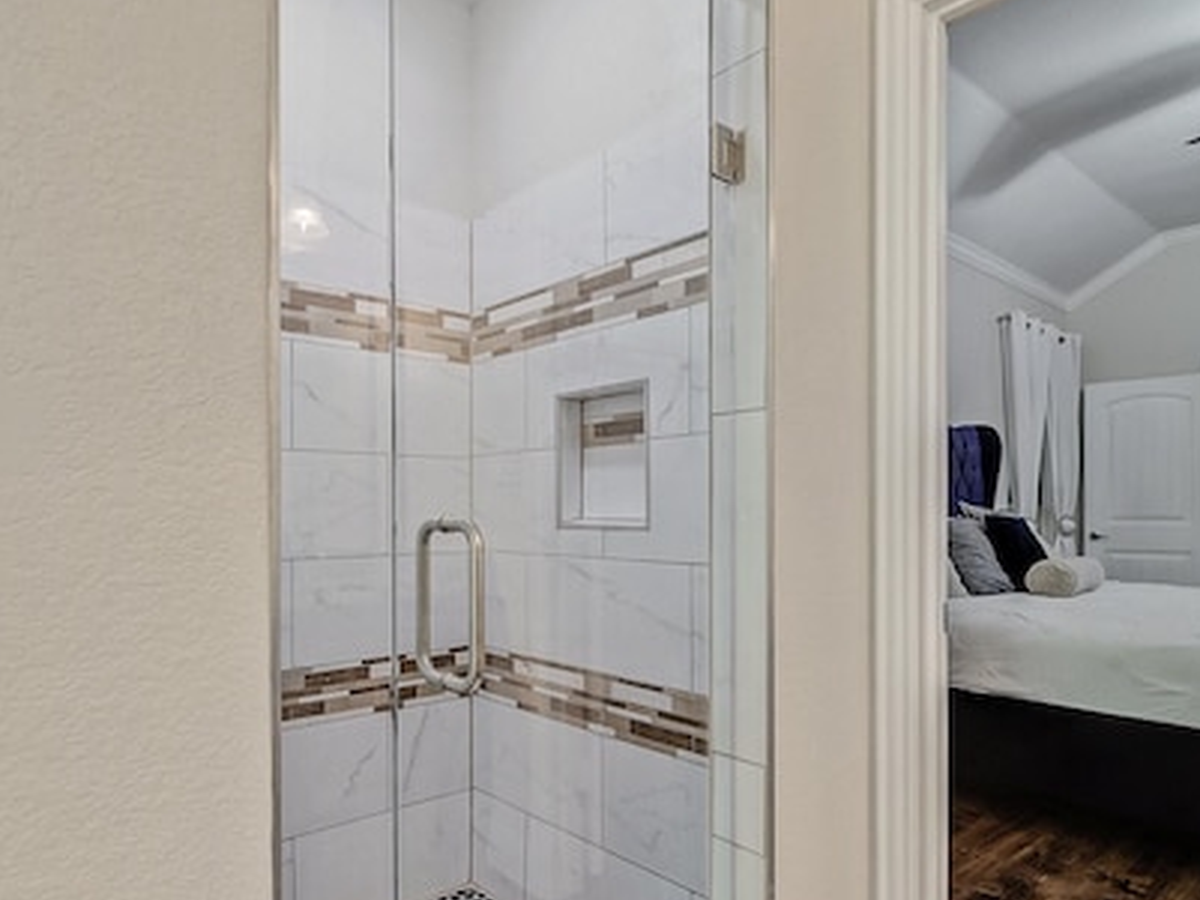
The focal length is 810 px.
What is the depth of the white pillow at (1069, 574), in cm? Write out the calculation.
Edges: (1024, 577), (1105, 577)
Real size ≈ 35.6 cm
Size in the image = 1105 - 1024 = 81 px
Depth = focal length * real size / size in the image = 810 * 35.6 / 81 = 356.0 cm
